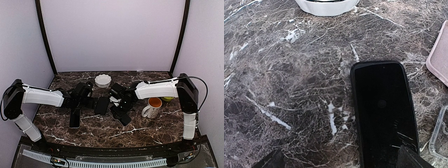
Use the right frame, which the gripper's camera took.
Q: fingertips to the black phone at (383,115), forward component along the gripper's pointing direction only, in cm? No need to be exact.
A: 7 cm
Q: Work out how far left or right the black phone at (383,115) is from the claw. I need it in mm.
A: right: 51 mm
